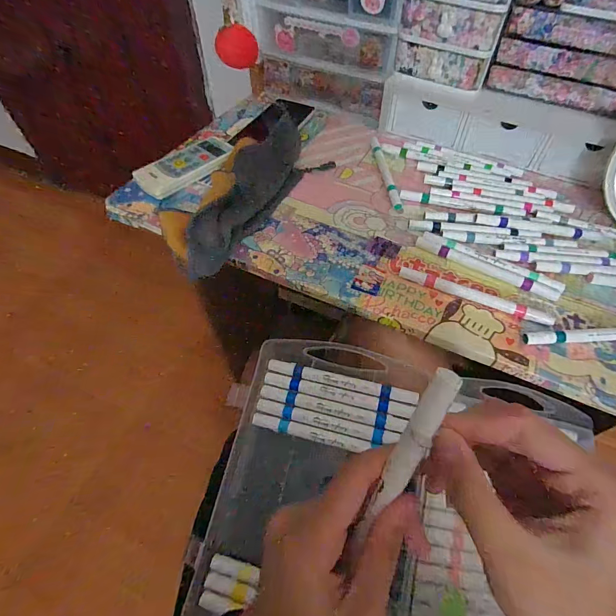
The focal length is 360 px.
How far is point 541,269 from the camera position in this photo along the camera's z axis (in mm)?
381

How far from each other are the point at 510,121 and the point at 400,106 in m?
0.165

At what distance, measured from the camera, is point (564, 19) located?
0.396 metres

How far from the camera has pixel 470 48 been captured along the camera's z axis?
0.436 m

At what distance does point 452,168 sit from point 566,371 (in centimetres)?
31.6

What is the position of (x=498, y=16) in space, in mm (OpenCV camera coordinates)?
(238, -364, 401)

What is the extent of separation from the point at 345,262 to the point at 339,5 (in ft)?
1.267

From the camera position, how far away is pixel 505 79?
18.41 inches

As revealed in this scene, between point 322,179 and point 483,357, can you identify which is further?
point 322,179

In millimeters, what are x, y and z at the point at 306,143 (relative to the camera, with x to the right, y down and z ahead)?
(0, -252, 533)

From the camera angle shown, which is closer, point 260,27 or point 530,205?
point 530,205

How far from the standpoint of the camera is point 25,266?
329 millimetres

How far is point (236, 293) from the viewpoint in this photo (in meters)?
0.396

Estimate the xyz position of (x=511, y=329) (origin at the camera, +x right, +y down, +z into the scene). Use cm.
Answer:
(20.9, 2.2, 34.5)

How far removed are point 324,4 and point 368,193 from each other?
0.288 metres

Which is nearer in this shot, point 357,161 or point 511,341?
point 511,341

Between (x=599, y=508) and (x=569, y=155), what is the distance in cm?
52.4

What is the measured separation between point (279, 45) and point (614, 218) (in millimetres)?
556

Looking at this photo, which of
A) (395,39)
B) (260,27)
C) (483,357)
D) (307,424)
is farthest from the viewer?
(260,27)

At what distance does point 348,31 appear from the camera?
49.6cm

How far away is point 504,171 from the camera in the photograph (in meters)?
0.483

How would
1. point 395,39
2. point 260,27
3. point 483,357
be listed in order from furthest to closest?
point 260,27, point 395,39, point 483,357

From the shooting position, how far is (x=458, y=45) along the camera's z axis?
0.440 metres
